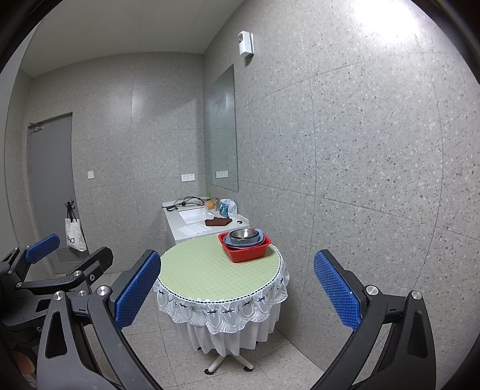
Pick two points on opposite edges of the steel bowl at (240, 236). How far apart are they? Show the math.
Real size ≈ 13.8 cm
Edges: (229, 237), (259, 235)
Size in pixels = sqrt((259 - 229)^2 + (237 - 235)^2) = 30 px
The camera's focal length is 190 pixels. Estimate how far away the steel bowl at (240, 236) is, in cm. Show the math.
Depth = focal length * real size / size in pixels = 190 * 13.8 / 30 = 87.4 cm
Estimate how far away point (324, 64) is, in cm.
61.2
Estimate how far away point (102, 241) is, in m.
1.902
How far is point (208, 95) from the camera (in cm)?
195.7
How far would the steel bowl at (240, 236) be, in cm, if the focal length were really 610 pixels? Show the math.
Depth = focal length * real size / size in pixels = 610 * 13.8 / 30 = 280.6 cm
